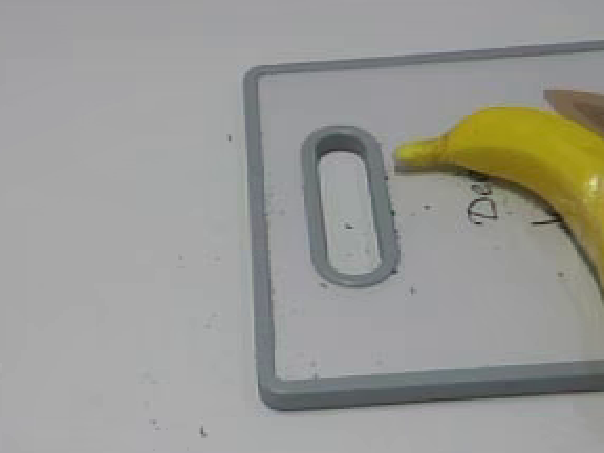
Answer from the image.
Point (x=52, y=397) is zero centimetres above the table.
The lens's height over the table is thirty-five centimetres.
